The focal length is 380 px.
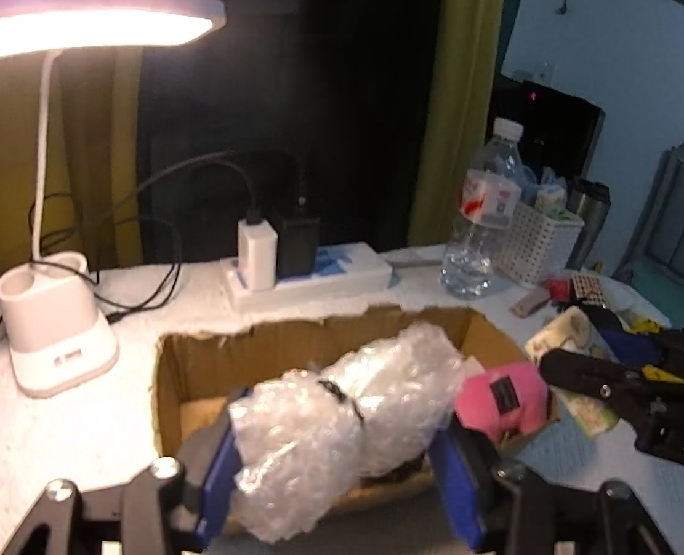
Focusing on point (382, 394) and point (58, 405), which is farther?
point (58, 405)

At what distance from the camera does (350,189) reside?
102.2cm

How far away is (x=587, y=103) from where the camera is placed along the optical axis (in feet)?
4.565

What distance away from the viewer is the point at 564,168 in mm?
1549

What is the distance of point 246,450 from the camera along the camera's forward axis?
0.083 m

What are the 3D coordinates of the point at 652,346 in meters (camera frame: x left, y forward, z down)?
(-0.177, 0.158, 0.035)

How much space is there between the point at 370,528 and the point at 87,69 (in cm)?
55.1

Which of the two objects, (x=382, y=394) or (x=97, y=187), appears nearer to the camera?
(x=382, y=394)

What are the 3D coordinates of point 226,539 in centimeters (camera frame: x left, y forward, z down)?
(7.0, 17.9, 15.7)

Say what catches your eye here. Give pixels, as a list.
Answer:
- black band (333, 391)

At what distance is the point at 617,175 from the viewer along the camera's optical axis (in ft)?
5.274

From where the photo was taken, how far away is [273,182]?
33.33 inches

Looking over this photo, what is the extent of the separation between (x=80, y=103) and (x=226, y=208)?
46.9cm

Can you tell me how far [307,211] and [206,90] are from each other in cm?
46.7

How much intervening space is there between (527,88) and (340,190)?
134.9cm

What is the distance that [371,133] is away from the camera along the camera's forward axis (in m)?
0.976

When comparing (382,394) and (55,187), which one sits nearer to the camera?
(382,394)

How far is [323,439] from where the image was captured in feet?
0.277
